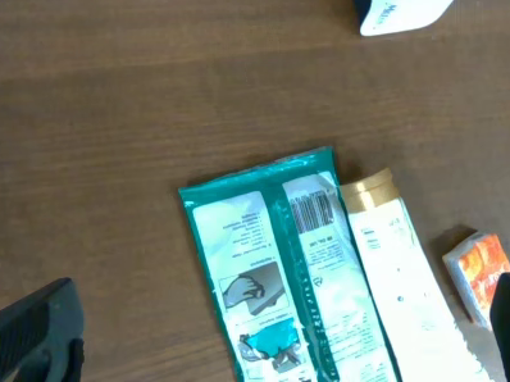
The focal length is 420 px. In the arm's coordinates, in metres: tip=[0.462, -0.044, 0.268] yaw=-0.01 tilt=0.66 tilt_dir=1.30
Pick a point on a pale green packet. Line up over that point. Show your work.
Pale green packet: at (301, 326)
Spot straight below the gripper: (226, 247)
Error right in the image ≈ 0.066 m
Error up in the image ≈ -0.064 m
Image right, in the arm's axes = (cos(yaw), sin(yaw)) = (cos(-0.01), sin(-0.01)) = (1.000, -0.010)
Image up, in the arm's axes = (-sin(yaw), cos(yaw)) = (0.010, 1.000)
Move = error right × image right + error up × image up = 0.066 × (1.000, -0.010) + (-0.064) × (0.010, 1.000) = (0.065, -0.065) m
Target = tip + move = (0.462, -0.044) + (0.065, -0.065) = (0.527, -0.109) m
Length of the move = √(0.065² + (-0.065)²) = 0.092 m
Already lined up (within 0.02 m)? 0.092 ≥ 0.02, so no
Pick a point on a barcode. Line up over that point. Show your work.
Barcode: at (312, 210)
Spot straight below the gripper: (226, 247)
Error right in the image ≈ 0.075 m
Error up in the image ≈ 0.033 m
Image right, in the arm's axes = (cos(yaw), sin(yaw)) = (cos(-0.01), sin(-0.01)) = (1.000, -0.010)
Image up, in the arm's axes = (-sin(yaw), cos(yaw)) = (0.010, 1.000)
Move = error right × image right + error up × image up = 0.075 × (1.000, -0.010) + 0.033 × (0.010, 1.000) = (0.075, 0.032) m
Target = tip + move = (0.462, -0.044) + (0.075, 0.032) = (0.537, -0.012) m
Length of the move = √(0.075² + 0.032²) = 0.082 m
Already lined up (within 0.02 m)? 0.082 ≥ 0.02, so no
